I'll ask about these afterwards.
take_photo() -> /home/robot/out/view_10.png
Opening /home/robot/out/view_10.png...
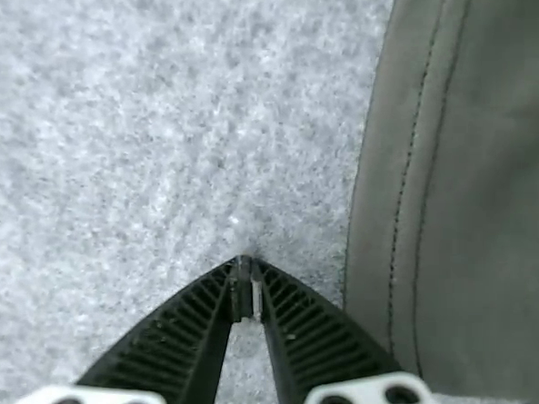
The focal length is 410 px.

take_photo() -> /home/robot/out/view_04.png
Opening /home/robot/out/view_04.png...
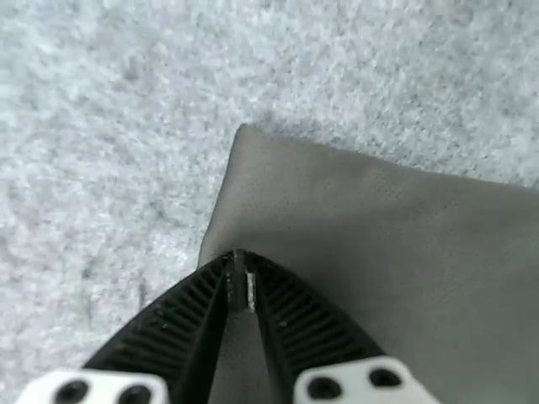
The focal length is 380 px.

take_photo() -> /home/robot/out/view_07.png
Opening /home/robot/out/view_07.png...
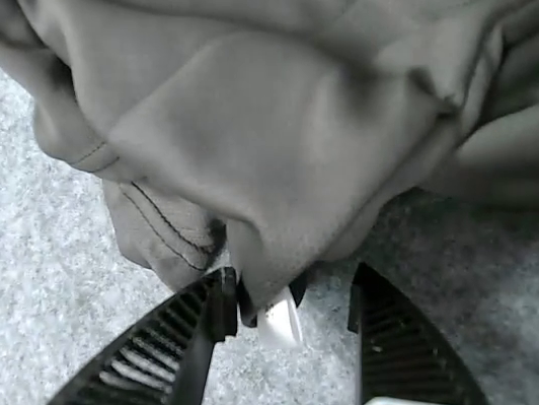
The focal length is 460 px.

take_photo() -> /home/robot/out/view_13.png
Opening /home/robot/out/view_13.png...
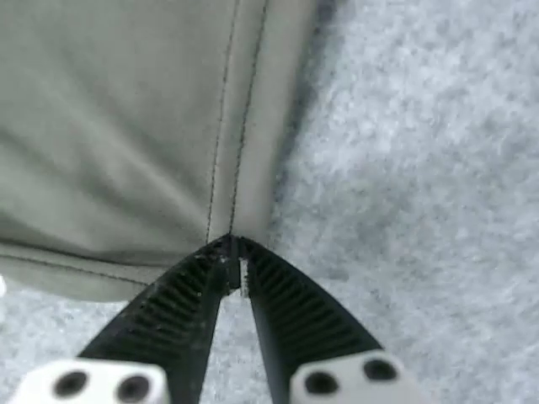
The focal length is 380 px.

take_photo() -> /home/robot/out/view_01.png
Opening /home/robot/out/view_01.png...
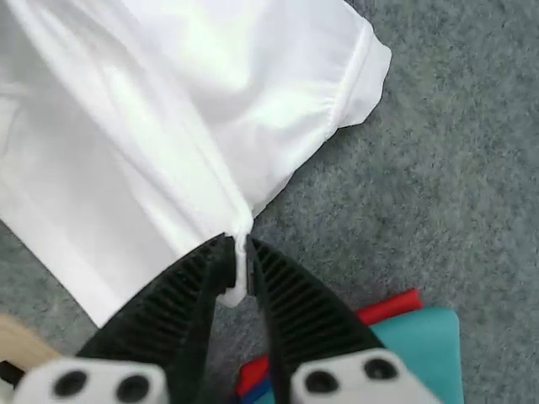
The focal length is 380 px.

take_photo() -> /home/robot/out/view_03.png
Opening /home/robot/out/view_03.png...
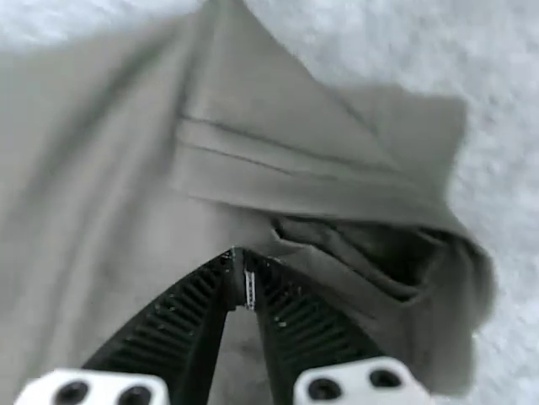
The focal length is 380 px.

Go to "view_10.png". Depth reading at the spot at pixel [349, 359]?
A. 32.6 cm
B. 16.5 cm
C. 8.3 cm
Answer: C. 8.3 cm
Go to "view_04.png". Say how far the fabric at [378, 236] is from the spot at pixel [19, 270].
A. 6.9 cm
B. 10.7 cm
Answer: B. 10.7 cm
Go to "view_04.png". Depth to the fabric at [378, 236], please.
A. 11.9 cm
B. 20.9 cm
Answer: A. 11.9 cm
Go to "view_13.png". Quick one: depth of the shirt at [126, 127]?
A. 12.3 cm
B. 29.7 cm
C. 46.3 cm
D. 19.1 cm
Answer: A. 12.3 cm
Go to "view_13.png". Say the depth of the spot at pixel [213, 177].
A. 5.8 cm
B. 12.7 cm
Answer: B. 12.7 cm
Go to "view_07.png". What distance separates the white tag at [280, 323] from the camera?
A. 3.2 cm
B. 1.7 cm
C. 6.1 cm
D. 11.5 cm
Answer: D. 11.5 cm
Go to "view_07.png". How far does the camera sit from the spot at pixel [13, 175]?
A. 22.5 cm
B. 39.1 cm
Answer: A. 22.5 cm
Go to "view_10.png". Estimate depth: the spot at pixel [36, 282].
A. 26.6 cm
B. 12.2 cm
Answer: B. 12.2 cm
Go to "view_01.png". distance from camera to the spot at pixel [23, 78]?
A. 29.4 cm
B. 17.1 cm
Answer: B. 17.1 cm
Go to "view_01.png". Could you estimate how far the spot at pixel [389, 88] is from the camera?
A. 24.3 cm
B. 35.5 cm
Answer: A. 24.3 cm
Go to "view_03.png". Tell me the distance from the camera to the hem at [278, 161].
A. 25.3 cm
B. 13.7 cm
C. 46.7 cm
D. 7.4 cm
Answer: B. 13.7 cm
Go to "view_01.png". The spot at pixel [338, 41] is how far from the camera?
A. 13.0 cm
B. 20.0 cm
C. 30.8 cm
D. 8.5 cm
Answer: B. 20.0 cm
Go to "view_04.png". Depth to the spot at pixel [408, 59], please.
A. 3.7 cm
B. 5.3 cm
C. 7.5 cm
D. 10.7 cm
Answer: D. 10.7 cm
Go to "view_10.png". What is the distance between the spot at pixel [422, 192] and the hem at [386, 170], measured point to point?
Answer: 1.1 cm
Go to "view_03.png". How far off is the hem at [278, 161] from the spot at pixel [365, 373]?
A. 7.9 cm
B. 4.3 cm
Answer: A. 7.9 cm
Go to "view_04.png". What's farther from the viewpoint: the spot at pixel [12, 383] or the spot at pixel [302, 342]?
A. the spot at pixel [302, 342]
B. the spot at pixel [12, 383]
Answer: B. the spot at pixel [12, 383]
